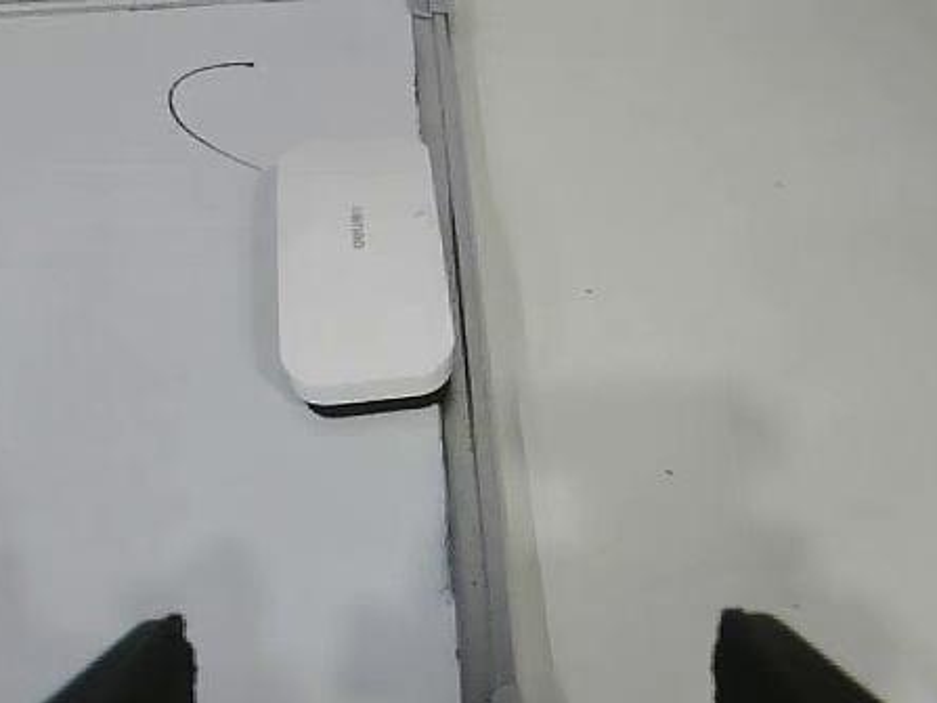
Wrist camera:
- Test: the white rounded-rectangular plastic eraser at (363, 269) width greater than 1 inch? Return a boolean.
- true
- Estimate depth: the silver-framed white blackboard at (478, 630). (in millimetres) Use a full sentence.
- In this image, the depth of the silver-framed white blackboard at (478, 630) is roughly 325 millimetres.
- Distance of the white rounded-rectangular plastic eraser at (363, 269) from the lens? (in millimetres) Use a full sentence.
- From the viewpoint of this photo, the white rounded-rectangular plastic eraser at (363, 269) is 395 millimetres away.
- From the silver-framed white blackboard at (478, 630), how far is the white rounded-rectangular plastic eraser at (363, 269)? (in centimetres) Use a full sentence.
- distance from the silver-framed white blackboard at (478, 630) to the white rounded-rectangular plastic eraser at (363, 269) is roughly 15.1 centimetres
